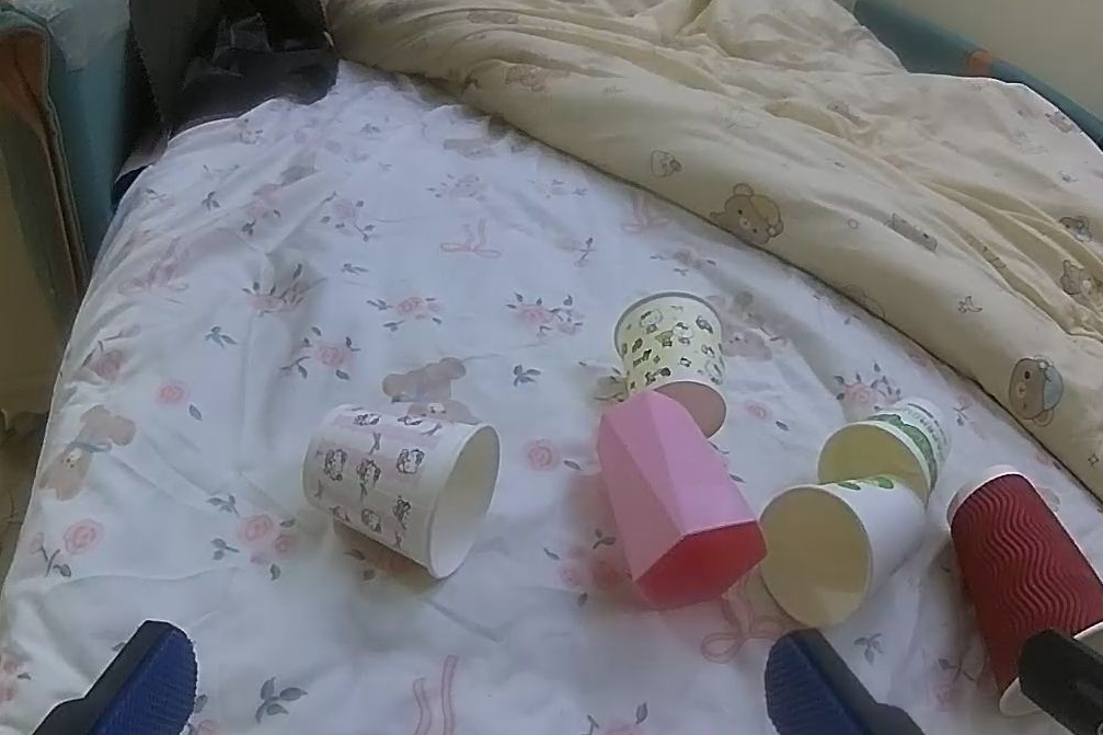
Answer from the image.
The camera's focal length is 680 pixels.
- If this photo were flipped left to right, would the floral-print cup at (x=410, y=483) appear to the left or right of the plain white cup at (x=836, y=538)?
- Right.
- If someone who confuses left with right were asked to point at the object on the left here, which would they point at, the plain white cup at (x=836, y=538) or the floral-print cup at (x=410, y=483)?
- The plain white cup.
